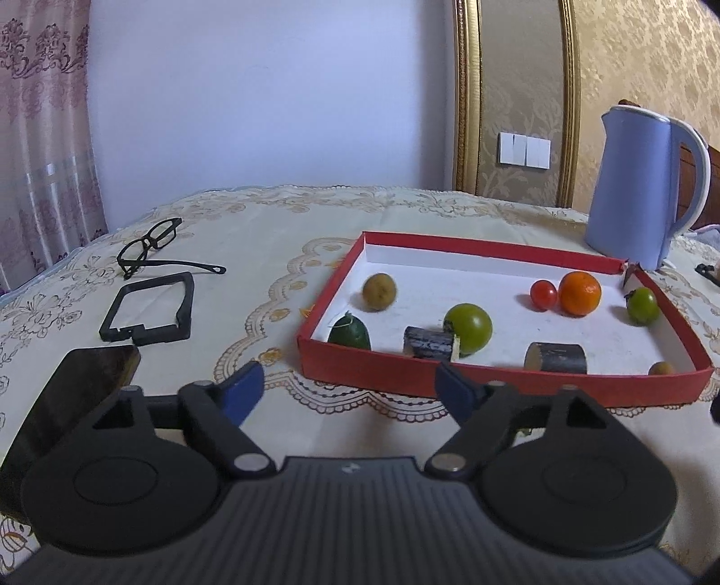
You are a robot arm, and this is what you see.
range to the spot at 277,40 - 77 cm
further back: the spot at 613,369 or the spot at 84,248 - The spot at 84,248
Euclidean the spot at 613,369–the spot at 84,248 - 73 cm
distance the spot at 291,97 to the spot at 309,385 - 90 cm
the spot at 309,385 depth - 20 cm
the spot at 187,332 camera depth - 25 cm
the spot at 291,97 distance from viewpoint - 85 cm
